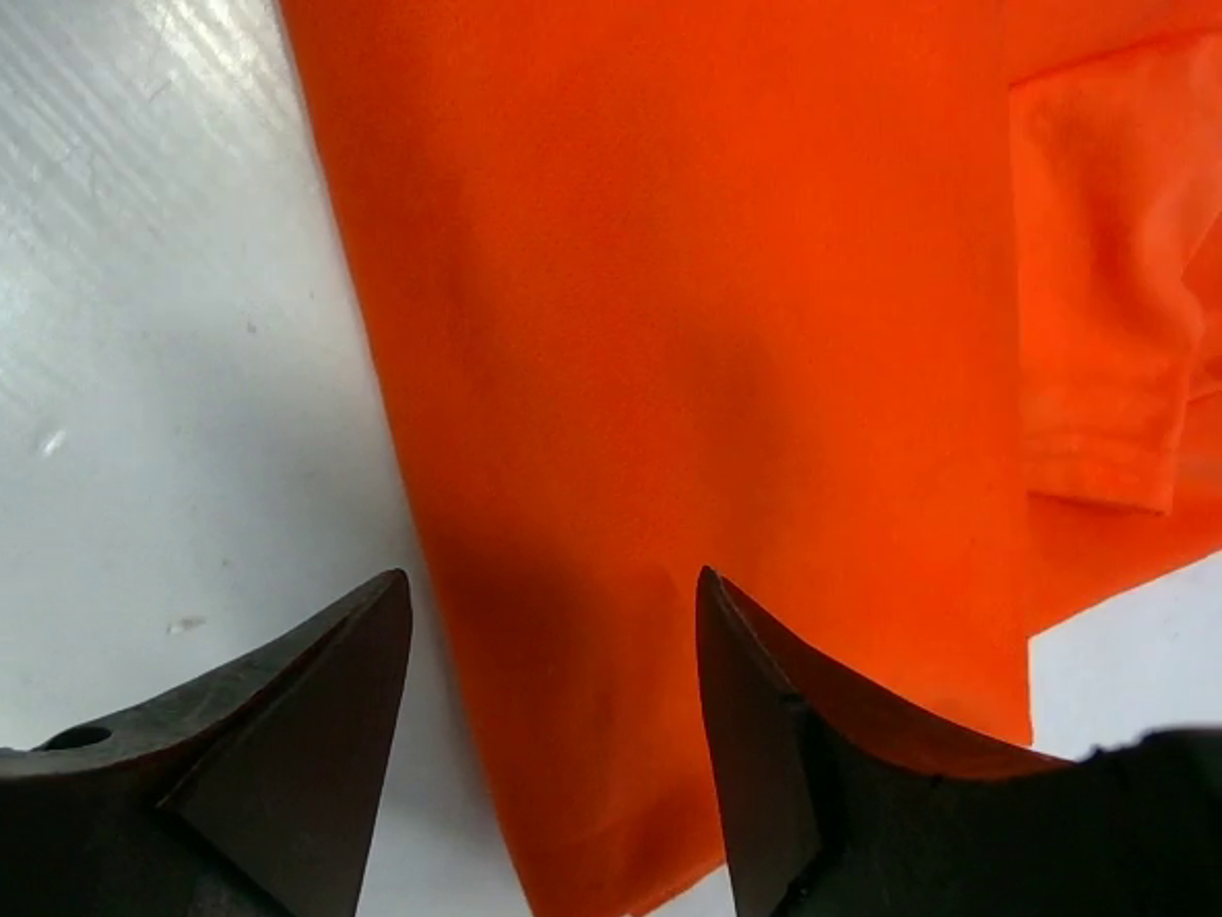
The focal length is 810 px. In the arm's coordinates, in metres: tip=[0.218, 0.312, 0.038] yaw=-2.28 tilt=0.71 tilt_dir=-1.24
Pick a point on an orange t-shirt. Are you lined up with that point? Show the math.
Orange t-shirt: at (779, 294)
Where the gripper would land if it went straight down: (533, 576)
Gap right in the picture: about 0.054 m
Gap up in the picture: about 0.052 m
Picture right, in the arm's axes = (cos(yaw), sin(yaw)) = (cos(-2.28), sin(-2.28)) = (-0.651, -0.759)
Picture up, in the arm's axes = (-sin(yaw), cos(yaw)) = (0.759, -0.651)
Move = gap right * picture right + gap up * picture up = 0.054 * (-0.651, -0.759) + 0.052 * (0.759, -0.651) = (0.004, -0.075) m
New position = tip + move = (0.218, 0.312) + (0.004, -0.075) = (0.222, 0.237) m
Distance to move = sqrt(0.004^2 + (-0.075)^2) = 0.075 m
Lined up (within 0.02 m)? 0.075 >= 0.02, so no
